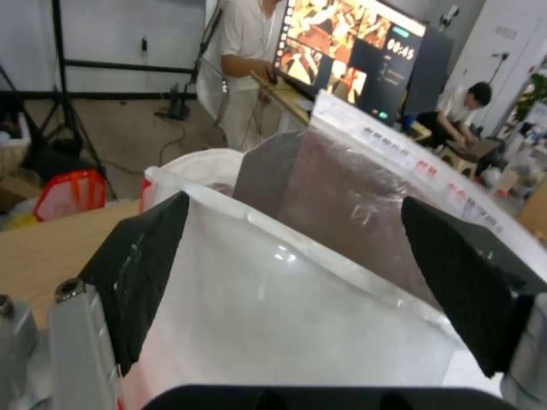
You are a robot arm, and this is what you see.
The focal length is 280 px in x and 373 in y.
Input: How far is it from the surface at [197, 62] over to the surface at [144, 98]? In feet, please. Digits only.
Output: 3.7
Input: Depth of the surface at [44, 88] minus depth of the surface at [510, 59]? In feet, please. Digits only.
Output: -6.7
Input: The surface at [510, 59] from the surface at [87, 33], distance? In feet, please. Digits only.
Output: 18.0
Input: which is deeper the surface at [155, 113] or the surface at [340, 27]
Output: surface at [155, 113]
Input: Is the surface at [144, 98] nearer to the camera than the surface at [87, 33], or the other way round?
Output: surface at [87, 33]
